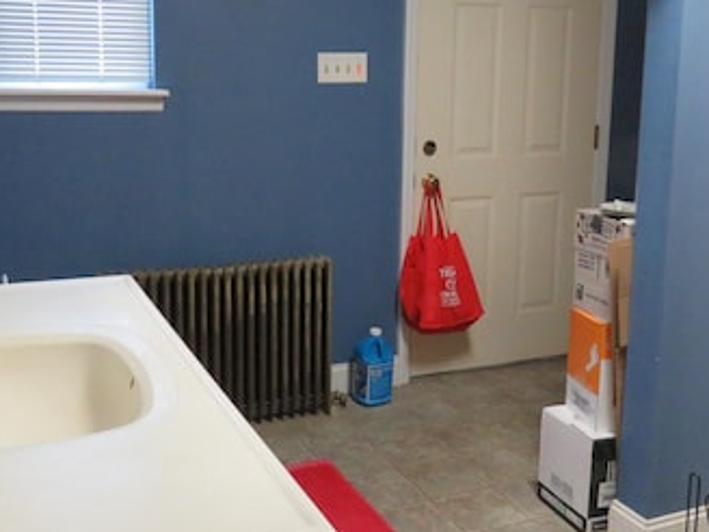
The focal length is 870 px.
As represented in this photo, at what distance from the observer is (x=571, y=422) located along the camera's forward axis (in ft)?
8.87

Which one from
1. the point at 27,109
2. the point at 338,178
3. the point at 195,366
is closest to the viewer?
the point at 195,366

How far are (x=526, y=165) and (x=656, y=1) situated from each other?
168cm

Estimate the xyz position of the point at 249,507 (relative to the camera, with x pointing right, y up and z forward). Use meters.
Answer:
(-0.12, -0.28, 1.05)

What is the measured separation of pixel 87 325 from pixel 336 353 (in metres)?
2.08

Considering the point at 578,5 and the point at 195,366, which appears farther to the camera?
the point at 578,5

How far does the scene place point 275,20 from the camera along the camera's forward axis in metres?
3.28

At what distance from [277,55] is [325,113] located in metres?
0.30

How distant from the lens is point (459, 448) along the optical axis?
10.7 ft

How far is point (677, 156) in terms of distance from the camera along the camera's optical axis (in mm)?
2248

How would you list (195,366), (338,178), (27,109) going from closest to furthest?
(195,366) < (27,109) < (338,178)

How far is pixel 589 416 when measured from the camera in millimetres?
2682

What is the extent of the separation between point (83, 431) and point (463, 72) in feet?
8.38

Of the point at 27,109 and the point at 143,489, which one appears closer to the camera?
the point at 143,489

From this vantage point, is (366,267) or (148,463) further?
(366,267)

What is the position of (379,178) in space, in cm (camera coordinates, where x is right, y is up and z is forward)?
(10, 37, 361)

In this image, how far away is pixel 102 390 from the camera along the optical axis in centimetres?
161

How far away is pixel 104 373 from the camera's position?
1.61m

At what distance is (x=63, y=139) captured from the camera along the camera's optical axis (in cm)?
306

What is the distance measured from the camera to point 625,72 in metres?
4.04

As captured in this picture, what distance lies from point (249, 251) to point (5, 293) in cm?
158

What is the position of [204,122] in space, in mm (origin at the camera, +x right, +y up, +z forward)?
(-566, 542, 3245)

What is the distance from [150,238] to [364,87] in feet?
3.41
